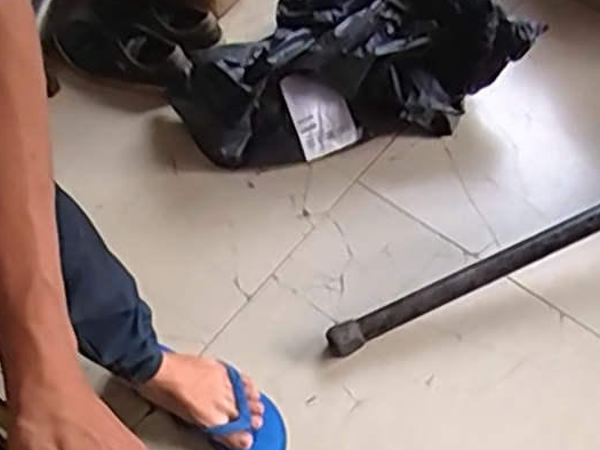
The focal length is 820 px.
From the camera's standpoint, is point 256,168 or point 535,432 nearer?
point 535,432

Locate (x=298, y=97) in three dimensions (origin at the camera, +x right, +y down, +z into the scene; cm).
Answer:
(-0.2, -21.0, 135.4)

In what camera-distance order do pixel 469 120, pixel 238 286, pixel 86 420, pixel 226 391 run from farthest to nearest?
pixel 469 120
pixel 238 286
pixel 226 391
pixel 86 420

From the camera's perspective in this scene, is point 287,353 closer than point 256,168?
Yes

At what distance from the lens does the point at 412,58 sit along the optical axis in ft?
4.38

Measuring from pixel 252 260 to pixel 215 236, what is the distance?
0.241ft

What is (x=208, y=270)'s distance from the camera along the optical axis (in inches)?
51.29

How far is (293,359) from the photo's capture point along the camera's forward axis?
122.6 cm

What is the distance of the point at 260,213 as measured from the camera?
1353mm

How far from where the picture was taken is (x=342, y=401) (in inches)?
47.04

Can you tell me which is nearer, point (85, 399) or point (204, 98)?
point (85, 399)

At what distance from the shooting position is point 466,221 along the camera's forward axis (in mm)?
1328

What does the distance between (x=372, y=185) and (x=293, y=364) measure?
343 mm

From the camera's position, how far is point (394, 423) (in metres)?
1.19

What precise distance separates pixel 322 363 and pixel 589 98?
2.410 feet

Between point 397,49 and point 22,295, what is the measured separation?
92.8cm

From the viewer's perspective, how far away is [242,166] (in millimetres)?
1388

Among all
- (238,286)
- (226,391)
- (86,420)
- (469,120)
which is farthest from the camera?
(469,120)

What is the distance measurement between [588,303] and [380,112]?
45.3cm

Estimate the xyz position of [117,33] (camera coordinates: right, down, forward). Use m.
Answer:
(-0.317, -0.332, 1.430)

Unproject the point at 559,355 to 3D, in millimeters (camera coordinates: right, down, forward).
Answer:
(388, 196, 1221)

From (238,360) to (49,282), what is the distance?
0.76 m

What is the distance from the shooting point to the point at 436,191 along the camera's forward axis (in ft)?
4.47
